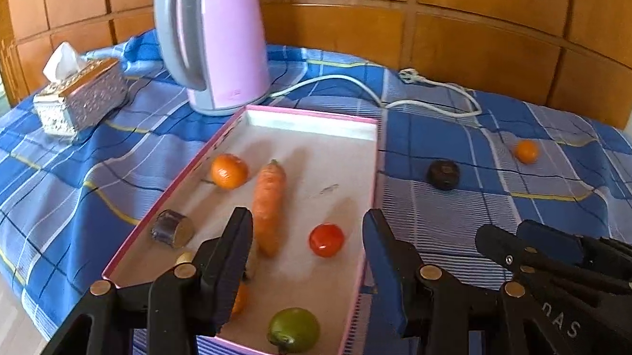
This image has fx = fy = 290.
Is the large orange @ (227, 167) too wide to go between the gripper's fingers at their full opening of 4 inches?
No
When the pink kettle is moved to the silver tissue box @ (70, 105), is the motion up or down in the image?
Down
On the image's horizontal axis, does the large orange @ (227, 167) fall left or right of the pink-rimmed tray @ (326, 152)?
Left
Toward the large orange @ (227, 167): must the silver tissue box @ (70, 105) shift left or right in the frame?
Right
With the pink kettle as the goal, is the required motion of the silver tissue box @ (70, 105) to the left or to the right in the image?
Right
Which vertical direction in the frame gets the pink kettle over to the pink-rimmed tray @ (326, 152)?
Down
On the screen, to get to the large orange @ (227, 167), which vertical direction does the silver tissue box @ (70, 105) need to take?
Down
